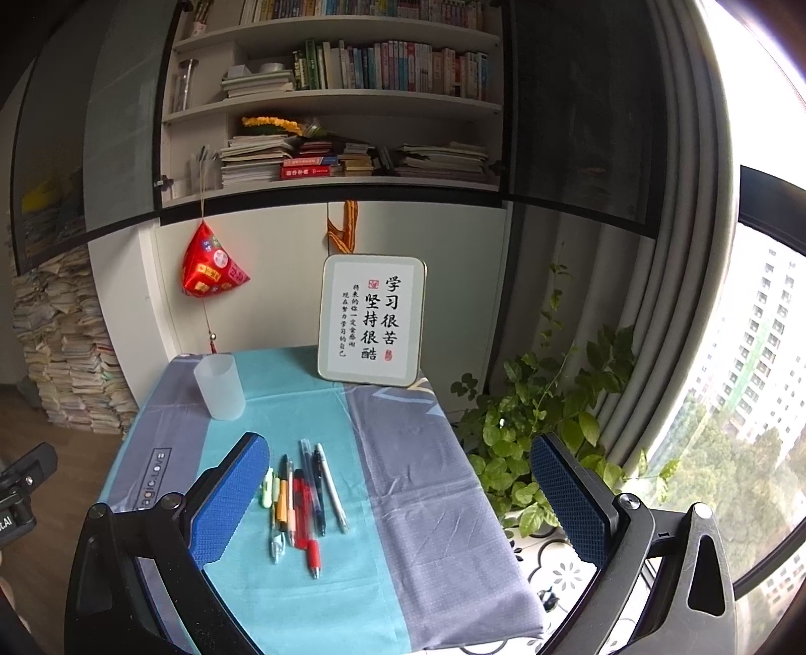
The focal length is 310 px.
To slide the red ornament to the nearest side edge of the photo, which way should it move, right or left?
=> left
Suppose the image is mirrored so that its left and right trade places. Is the red ornament then on the right or left side?
=> right
If the robot grabbed the plant when it meant to grab the framed sign, did it err to the left or right?
=> right
Suppose the image is mirrored top-to-bottom; is the red ornament then positioned lower in it than the plant?
=> yes
Viewing this image upside down (turned, not mirrored), which side of the framed sign is the plant on, left or right?
=> left
Cropping slivers off the image's lower edge, which object is lost sooner, the plant or the red ornament?
=> the plant
